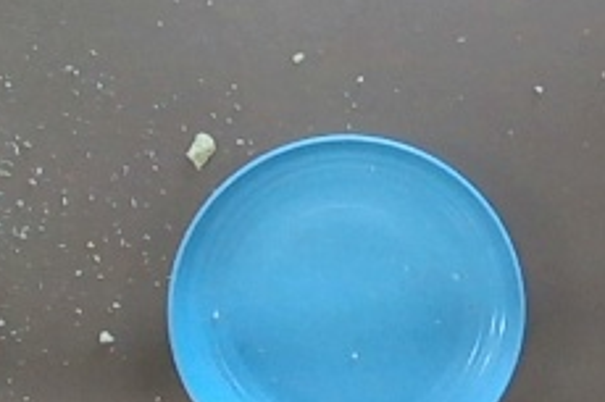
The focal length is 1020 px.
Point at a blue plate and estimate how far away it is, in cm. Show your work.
Location: (345, 308)
Opposite edges: (169, 310), (524, 310)
Size in the image = 524 - 169 = 355 px
Real size ≈ 19.9 cm
Depth = focal length * real size / size in the image = 1020 * 19.9 / 355 = 57.2 cm
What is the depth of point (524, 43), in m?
0.575
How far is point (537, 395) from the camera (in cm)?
59.8
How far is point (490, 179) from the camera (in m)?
0.584
